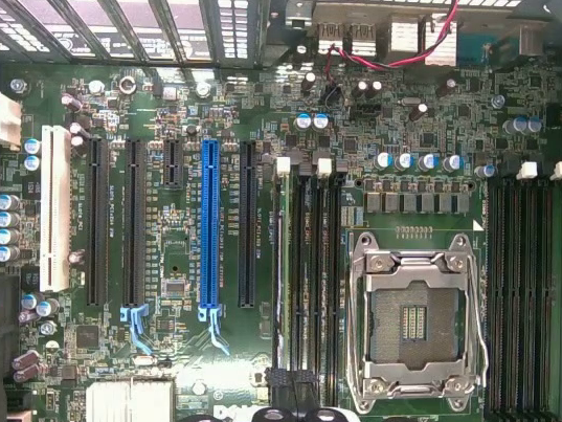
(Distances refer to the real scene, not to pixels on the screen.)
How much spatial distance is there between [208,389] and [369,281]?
109mm

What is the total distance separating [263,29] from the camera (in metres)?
0.194

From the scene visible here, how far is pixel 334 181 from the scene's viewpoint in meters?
0.228

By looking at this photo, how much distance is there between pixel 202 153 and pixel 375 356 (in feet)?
0.489

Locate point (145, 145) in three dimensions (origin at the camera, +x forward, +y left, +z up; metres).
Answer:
(0.229, 0.075, 0.037)

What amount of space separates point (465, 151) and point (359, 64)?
0.080 m

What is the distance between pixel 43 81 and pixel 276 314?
0.603 ft

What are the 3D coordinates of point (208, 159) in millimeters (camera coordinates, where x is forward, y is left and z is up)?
(223, 39, 28)

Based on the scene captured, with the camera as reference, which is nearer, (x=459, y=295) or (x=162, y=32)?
(x=162, y=32)

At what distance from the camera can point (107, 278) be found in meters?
0.224

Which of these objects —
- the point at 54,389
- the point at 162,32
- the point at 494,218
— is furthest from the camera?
the point at 494,218

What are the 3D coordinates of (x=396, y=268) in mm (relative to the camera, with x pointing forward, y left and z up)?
(233, -65, -33)

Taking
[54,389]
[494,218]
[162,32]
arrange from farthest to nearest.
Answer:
1. [494,218]
2. [54,389]
3. [162,32]

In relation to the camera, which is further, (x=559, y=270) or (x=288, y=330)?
(x=559, y=270)

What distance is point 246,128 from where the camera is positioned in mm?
235

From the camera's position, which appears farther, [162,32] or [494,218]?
[494,218]

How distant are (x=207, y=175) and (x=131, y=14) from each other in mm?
83

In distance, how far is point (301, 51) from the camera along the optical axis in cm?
22.7

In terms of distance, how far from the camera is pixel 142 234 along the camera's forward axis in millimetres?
225

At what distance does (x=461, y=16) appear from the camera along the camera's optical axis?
0.712 ft

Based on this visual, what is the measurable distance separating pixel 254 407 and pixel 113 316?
3.72 inches

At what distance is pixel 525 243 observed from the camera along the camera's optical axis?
243 millimetres

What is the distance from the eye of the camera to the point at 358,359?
232 millimetres
